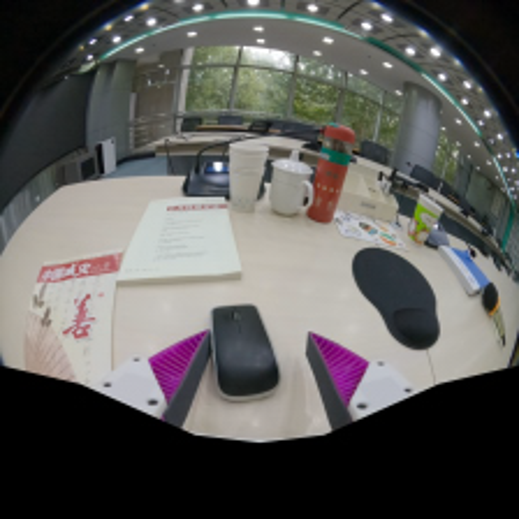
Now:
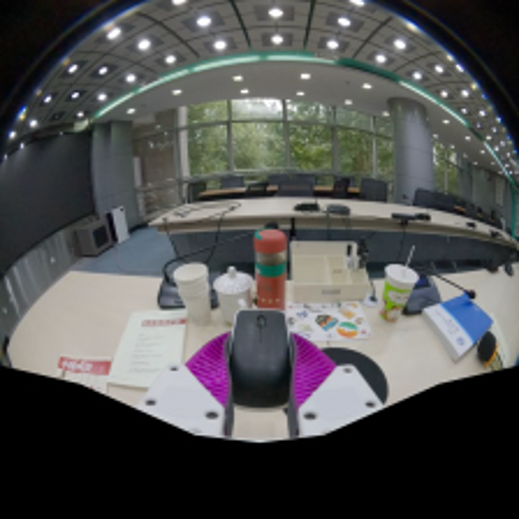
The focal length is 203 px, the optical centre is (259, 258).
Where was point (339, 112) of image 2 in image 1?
[350, 78]
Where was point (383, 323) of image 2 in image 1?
[413, 243]
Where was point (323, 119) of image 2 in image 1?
[330, 80]
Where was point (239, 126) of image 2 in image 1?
[245, 71]
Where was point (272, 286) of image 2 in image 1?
[337, 174]
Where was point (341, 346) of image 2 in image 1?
[388, 249]
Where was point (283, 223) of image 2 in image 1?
hidden
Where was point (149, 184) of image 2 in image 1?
[141, 119]
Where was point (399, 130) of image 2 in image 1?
[409, 110]
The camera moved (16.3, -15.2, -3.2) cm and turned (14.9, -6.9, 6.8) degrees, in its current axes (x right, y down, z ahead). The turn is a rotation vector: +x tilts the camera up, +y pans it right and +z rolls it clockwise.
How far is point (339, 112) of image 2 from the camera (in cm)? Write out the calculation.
Same point in image 1: (350, 78)
Lens distortion: too large to triangulate
Depth: about 403.7 cm
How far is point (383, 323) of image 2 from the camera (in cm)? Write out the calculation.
Same point in image 1: (413, 243)
Lens distortion: too large to triangulate
Depth: about 43.3 cm
